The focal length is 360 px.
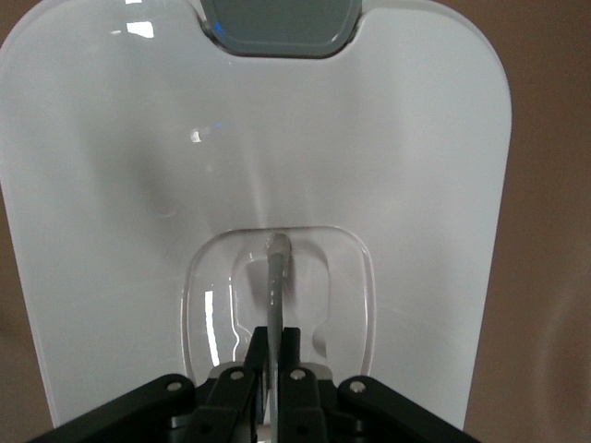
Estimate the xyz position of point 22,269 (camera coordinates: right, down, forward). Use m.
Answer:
(-0.122, 0.020, 0.156)

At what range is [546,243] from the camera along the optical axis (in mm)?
435

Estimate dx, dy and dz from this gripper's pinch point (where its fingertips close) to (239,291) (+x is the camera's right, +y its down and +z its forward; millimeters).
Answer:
(-17, -32, 2)

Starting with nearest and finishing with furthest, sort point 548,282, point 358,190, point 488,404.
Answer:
1. point 358,190
2. point 548,282
3. point 488,404

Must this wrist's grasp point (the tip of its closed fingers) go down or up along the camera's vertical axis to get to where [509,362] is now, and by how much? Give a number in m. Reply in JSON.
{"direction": "down", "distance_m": 0.127}

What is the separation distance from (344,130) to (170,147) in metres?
0.073

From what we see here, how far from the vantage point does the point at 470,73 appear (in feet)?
0.485

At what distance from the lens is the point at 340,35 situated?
0.136 metres

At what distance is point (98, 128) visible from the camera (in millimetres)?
144

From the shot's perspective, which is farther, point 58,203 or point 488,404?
point 488,404

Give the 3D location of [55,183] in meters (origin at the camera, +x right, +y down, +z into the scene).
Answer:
(-0.101, -0.018, 0.148)

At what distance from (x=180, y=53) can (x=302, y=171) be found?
0.215ft

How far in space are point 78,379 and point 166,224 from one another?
0.091 meters

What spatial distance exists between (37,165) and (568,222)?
0.513m

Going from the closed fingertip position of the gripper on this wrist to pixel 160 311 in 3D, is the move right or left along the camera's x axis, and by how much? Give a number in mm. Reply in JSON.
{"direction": "left", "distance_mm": 55}

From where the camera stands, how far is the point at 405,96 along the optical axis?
14.9cm

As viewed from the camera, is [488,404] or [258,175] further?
[488,404]

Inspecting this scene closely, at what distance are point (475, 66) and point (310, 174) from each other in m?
0.081

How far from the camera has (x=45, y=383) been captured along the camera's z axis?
17.3 centimetres

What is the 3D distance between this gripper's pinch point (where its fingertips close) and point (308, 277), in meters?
0.041

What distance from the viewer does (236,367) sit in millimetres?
123

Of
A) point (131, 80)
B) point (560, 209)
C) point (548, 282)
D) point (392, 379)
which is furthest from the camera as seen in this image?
point (548, 282)

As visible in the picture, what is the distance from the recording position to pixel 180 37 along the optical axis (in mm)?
133

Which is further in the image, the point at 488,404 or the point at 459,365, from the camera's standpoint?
the point at 488,404

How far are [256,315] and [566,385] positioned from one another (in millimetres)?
538

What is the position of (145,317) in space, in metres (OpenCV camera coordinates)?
(-0.073, 0.044, 0.169)

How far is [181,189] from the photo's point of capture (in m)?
0.155
